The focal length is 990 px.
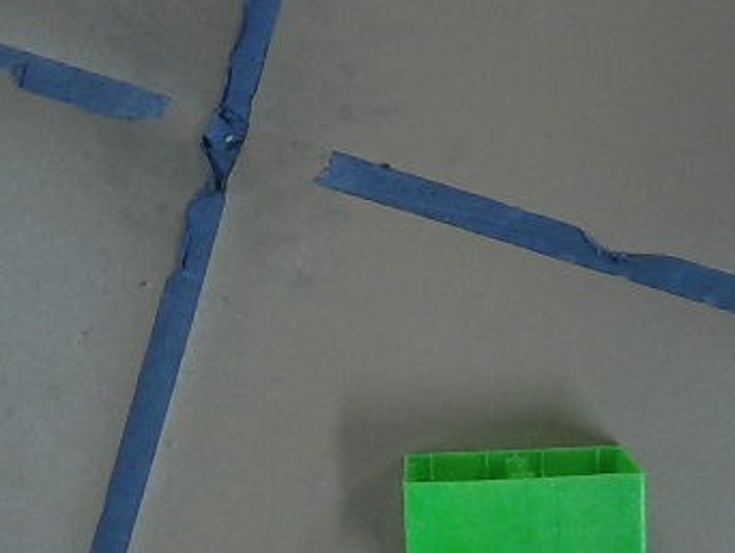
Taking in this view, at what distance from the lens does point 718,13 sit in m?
0.271

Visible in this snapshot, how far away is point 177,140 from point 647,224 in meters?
0.132

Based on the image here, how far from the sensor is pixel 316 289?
0.282 m

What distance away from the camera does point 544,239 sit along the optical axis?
0.910 ft

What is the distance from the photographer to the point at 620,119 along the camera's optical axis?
10.80 inches

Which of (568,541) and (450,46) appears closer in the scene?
(568,541)

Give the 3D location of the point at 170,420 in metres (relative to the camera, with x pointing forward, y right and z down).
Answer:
(0.287, -0.056, 0.041)

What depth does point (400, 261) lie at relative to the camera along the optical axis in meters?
0.280

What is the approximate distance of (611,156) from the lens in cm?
27.5

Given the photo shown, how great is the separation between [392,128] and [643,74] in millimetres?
71

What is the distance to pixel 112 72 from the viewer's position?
0.926 ft

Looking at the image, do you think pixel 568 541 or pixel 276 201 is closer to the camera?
pixel 568 541

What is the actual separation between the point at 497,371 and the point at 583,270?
1.48 inches

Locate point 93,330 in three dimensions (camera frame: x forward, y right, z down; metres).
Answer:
(0.287, -0.077, 0.015)

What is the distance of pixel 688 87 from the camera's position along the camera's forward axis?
0.895 ft

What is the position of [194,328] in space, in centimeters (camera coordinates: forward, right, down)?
(28.5, -4.9, 1.5)

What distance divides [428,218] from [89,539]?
135mm

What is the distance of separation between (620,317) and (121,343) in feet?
0.463

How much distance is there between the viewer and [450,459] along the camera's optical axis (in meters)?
0.278

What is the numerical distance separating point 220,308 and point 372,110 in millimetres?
70
